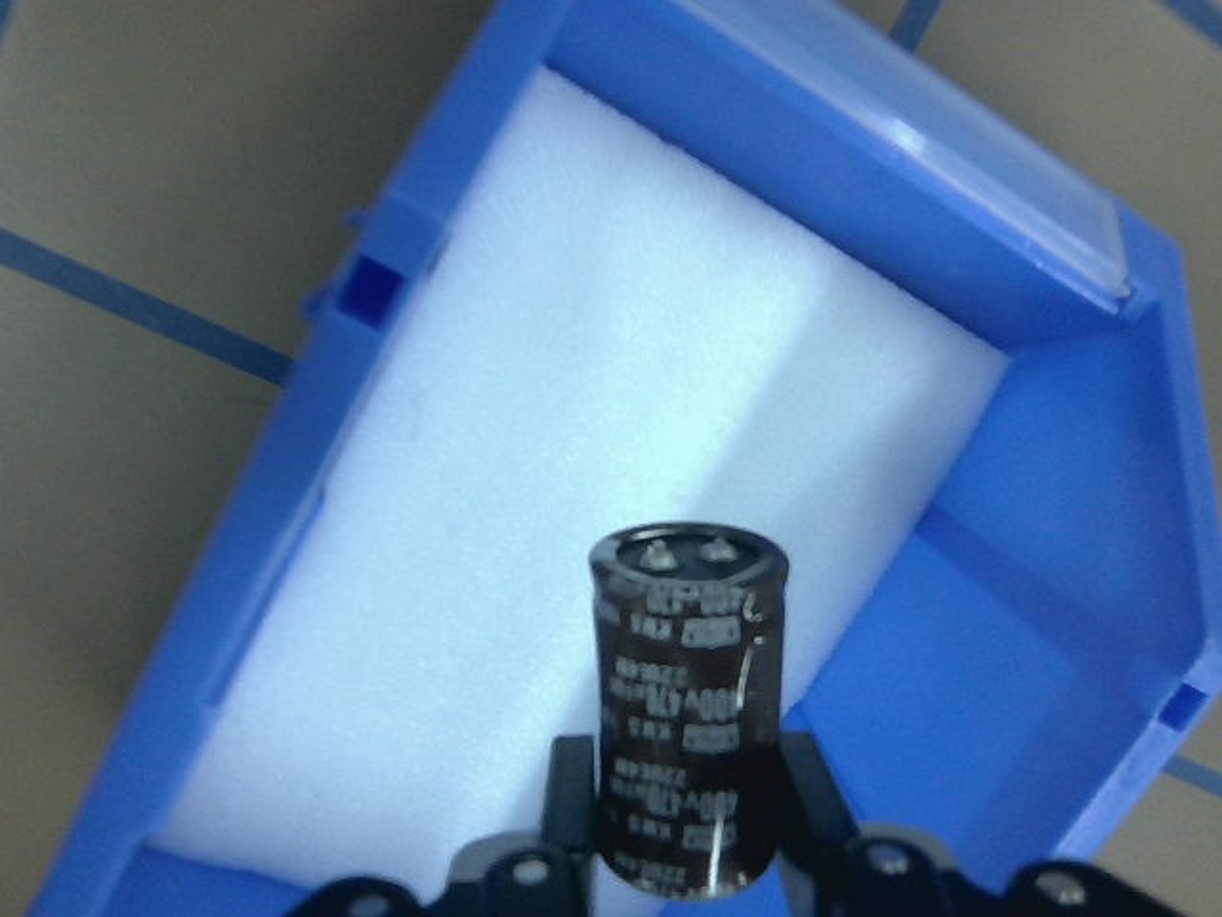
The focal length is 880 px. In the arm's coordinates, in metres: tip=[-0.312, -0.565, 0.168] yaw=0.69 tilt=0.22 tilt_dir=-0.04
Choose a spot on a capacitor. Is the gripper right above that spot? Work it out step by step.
Capacitor: pixel (686, 705)
Going straight down, the gripper lands at: (682, 784)
Offset right in the image ≈ -0.005 m
Offset up in the image ≈ 0.029 m
Image right, in the arm's axes = (cos(yaw), sin(yaw)) = (cos(0.69), sin(0.69)) = (0.771, 0.637)
Image up, in the arm's axes = (-sin(yaw), cos(yaw)) = (-0.637, 0.771)
Move = offset right × image right + offset up × image up = -0.005 × (0.771, 0.637) + 0.029 × (-0.637, 0.771) = (-0.022, 0.019) m
New position = tip + move = (-0.312, -0.565) + (-0.022, 0.019) = (-0.334, -0.546) m
Length of the move = √((-0.022)² + 0.019²) = 0.029 m
Lined up (within 0.02 m)? 0.029 ≥ 0.02, so no
